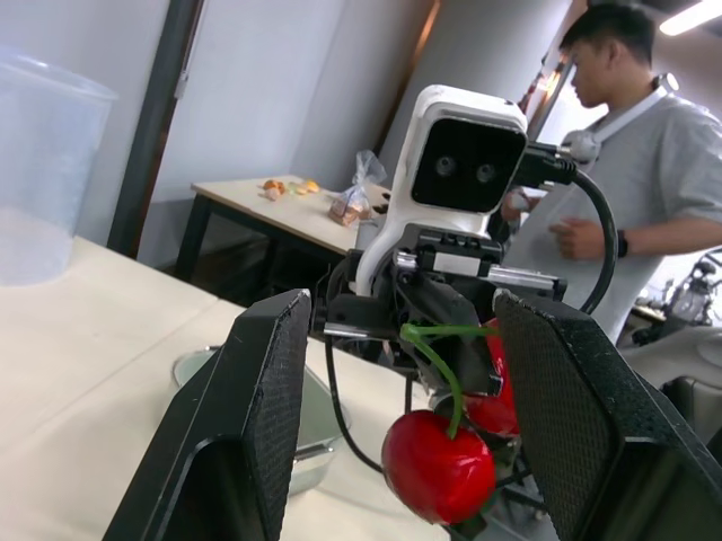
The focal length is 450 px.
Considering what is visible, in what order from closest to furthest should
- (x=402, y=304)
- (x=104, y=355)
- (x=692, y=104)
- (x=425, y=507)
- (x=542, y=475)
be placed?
(x=542, y=475)
(x=425, y=507)
(x=402, y=304)
(x=104, y=355)
(x=692, y=104)

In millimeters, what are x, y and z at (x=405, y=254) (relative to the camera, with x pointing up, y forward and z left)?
(6, 179, -17)

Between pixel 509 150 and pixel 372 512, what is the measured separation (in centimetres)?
38.7

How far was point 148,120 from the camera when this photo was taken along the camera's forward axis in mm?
1142

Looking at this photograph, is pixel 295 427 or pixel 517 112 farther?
pixel 517 112

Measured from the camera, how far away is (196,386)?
6.6 cm

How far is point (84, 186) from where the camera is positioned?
61.5 centimetres

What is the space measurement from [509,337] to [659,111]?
44.19 inches

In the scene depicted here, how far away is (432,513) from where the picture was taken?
0.117 meters

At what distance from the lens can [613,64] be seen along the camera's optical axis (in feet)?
3.271

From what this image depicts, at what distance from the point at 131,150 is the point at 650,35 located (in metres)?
1.279

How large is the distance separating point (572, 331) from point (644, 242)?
1016 mm

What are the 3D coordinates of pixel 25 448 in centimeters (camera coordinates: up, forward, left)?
(-14.5, 35.7, 27.5)

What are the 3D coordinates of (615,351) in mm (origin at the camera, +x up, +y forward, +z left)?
(-13, 68, -39)

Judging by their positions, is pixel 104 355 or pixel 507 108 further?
pixel 104 355

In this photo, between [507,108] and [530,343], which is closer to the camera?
[530,343]

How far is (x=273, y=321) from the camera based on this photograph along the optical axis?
76mm

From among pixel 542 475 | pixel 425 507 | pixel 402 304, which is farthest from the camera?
pixel 402 304

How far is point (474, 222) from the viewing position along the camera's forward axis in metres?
0.204

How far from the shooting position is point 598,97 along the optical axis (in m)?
1.040

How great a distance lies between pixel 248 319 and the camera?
78mm

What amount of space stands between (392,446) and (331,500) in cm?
34.6

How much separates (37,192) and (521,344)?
0.640m
